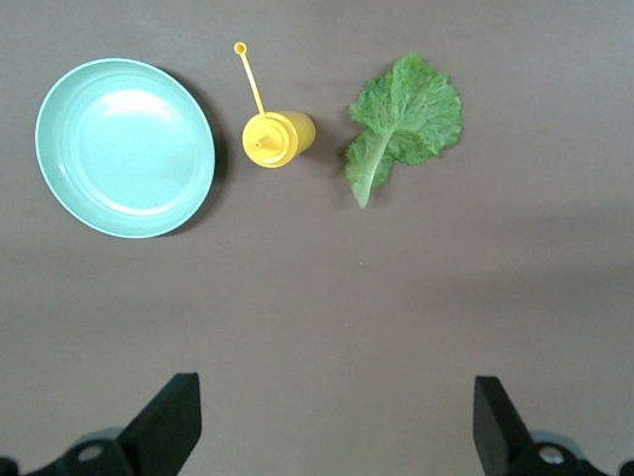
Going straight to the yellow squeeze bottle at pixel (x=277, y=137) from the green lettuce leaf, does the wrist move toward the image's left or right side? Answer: left
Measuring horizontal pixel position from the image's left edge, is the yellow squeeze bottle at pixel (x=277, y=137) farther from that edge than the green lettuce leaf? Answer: no
